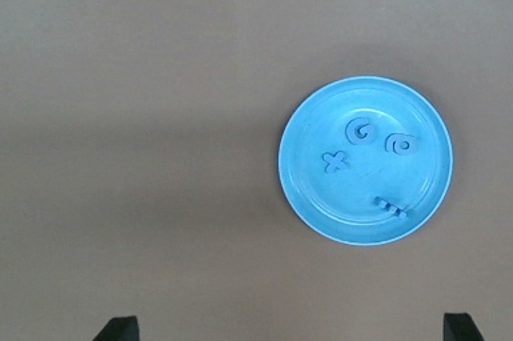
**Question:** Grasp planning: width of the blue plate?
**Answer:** 19.7 centimeters

